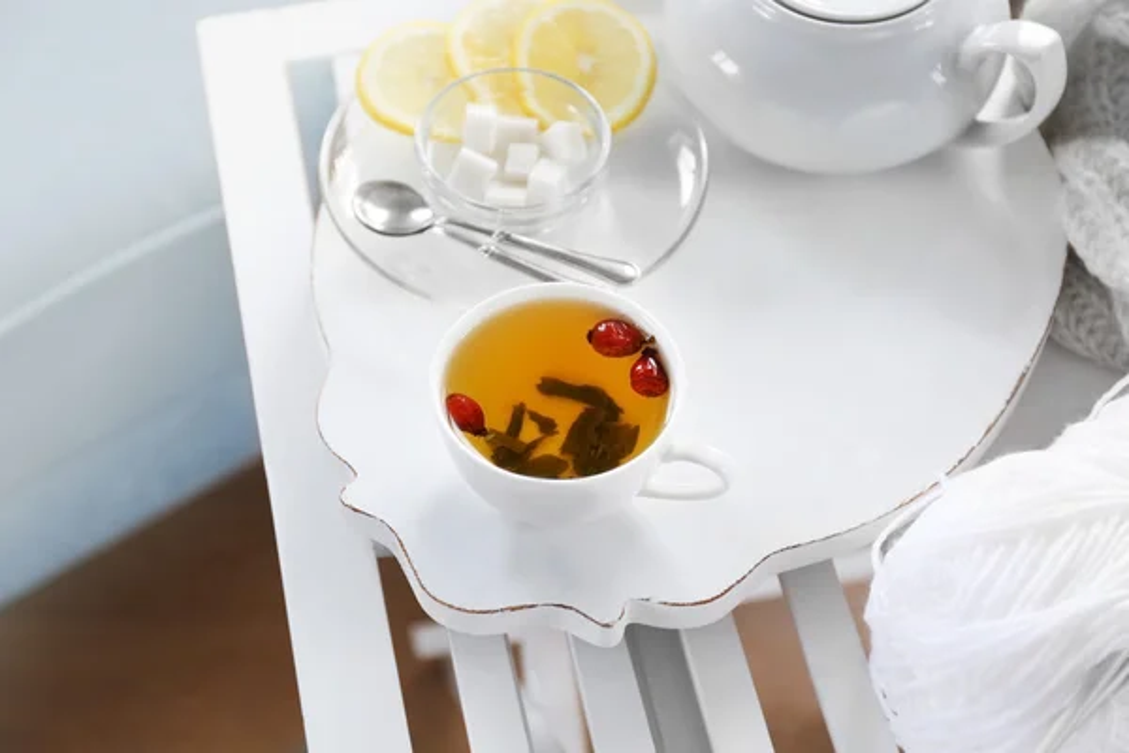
What's the depth of the white teacup at <578, 490> in this frame? [metres]
0.783 meters
What's the range from the camera to the silver teaspoon at <420, 219>? [metres]
0.897 meters
What is the distance between the camera and the point at <563, 332>? [metres]
0.835 meters
depth from camera for the point at <644, 360>
[metres]
0.818 meters
From this vantage point, how far off is the point at <102, 375>? [metres]
1.148 meters
Camera-to-point at <454, 194> range? [metres]
0.888 meters
What distance is there between the silver teaspoon at <420, 219> and the white teacup at <578, 490>? [metres]
0.172 meters
